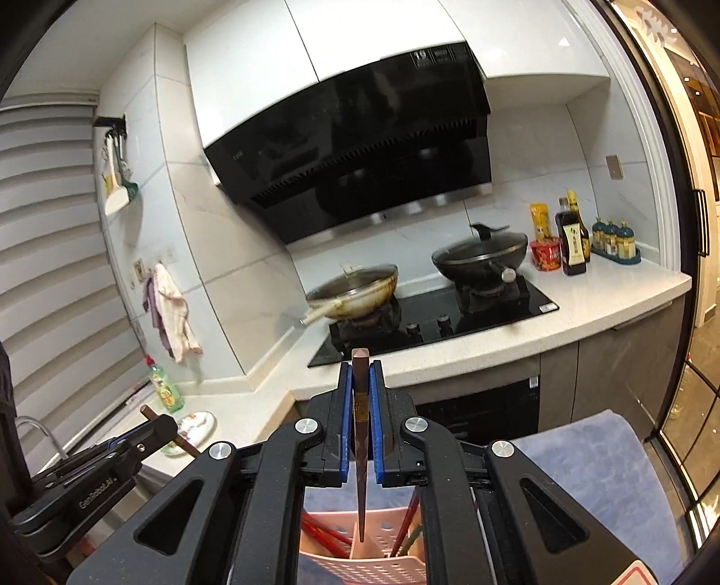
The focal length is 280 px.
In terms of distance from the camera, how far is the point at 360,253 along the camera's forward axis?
1.187 meters

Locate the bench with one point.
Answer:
(599,455)

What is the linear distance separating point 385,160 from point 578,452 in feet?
3.198

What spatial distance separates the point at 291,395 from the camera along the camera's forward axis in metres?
0.741

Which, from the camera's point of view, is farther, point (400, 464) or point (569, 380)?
point (569, 380)

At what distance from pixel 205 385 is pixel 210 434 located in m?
0.270

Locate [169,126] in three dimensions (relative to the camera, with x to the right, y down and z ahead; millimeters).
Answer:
(-618, -566, 602)

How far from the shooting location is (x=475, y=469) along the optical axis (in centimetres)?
6.3

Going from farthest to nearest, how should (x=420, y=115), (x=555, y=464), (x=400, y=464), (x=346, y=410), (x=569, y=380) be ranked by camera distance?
(x=420, y=115) → (x=569, y=380) → (x=555, y=464) → (x=346, y=410) → (x=400, y=464)

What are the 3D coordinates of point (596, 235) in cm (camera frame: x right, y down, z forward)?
(96.6, -27.6, 82.3)

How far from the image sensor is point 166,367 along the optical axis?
87.7 cm

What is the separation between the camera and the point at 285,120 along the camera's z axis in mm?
679

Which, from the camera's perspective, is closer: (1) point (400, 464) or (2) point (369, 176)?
(1) point (400, 464)

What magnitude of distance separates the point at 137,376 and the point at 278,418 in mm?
694

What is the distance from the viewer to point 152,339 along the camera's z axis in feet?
2.769

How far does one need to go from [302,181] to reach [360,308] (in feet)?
1.612

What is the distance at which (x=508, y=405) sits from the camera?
2.121 ft

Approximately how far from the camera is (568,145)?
32.46 inches
